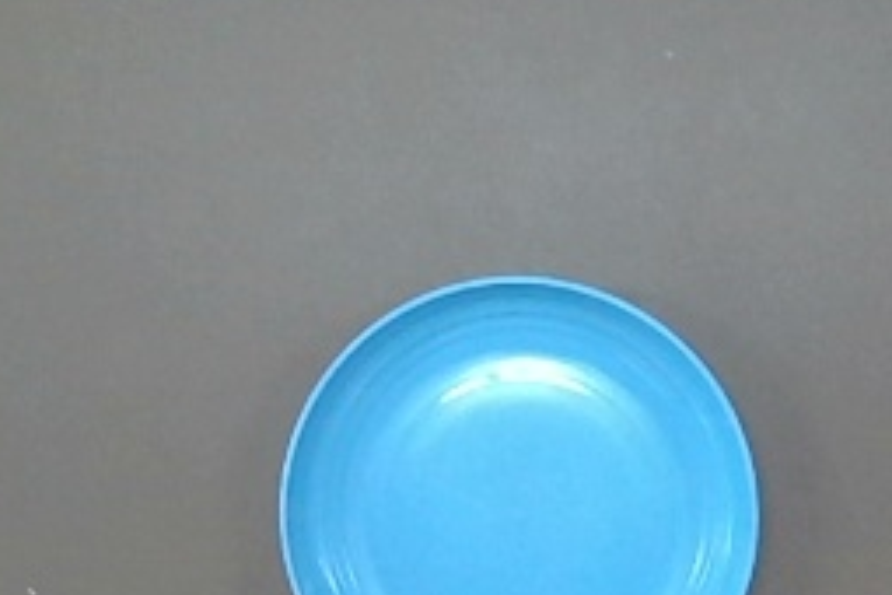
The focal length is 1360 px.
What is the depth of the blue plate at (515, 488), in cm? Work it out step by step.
Actual size ~ 19.6 cm
Opposite edges: (281, 514), (757, 514)
Size in the image = 757 - 281 = 476 px
Distance from the camera = focal length * actual size / size in the image = 1360 * 19.6 / 476 = 56.0 cm
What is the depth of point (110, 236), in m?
0.582
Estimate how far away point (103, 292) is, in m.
0.584
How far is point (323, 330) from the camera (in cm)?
58.1
